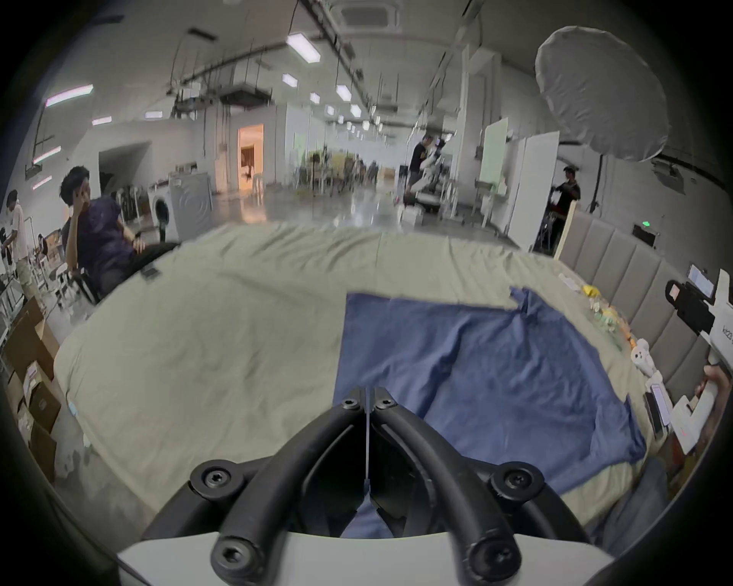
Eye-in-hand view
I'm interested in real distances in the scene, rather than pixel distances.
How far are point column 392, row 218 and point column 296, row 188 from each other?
Around 12.6 feet, point to point.
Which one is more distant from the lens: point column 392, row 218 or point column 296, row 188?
The farther one is point column 296, row 188.
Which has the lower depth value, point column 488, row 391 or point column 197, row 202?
Should be point column 488, row 391.
